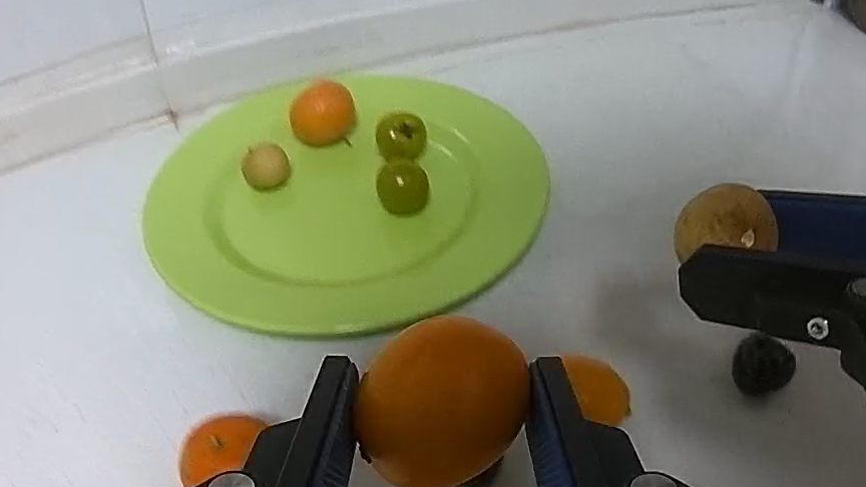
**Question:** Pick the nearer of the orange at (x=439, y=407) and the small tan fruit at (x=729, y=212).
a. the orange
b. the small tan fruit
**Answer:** a

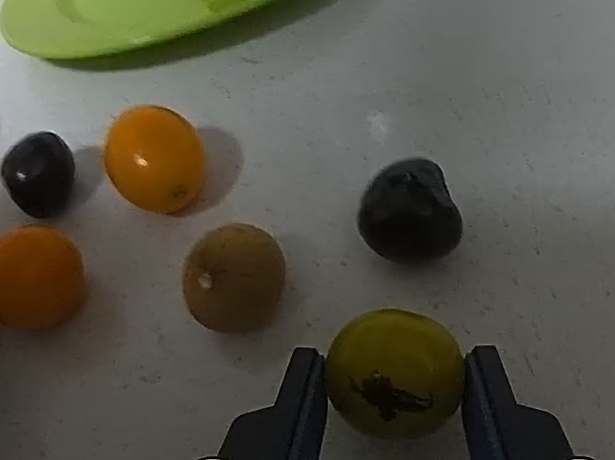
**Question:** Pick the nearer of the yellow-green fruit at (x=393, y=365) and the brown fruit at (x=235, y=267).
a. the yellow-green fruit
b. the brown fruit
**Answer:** a

